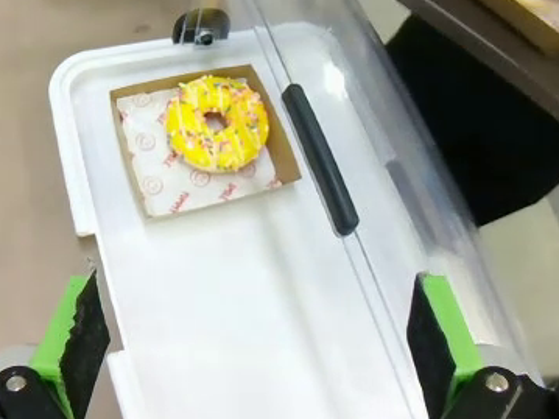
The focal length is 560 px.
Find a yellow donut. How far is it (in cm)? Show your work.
Location: (207, 150)
Edges: (165, 123), (268, 123)
Span in the image = 268 - 165 = 103 px
True span ≈ 9.3 cm
Distance = focal length × true span / span in the image = 560 × 9.3 / 103 = 50.6 cm
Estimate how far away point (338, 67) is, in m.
0.415
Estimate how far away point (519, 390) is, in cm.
8.8
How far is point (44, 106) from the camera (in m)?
0.515
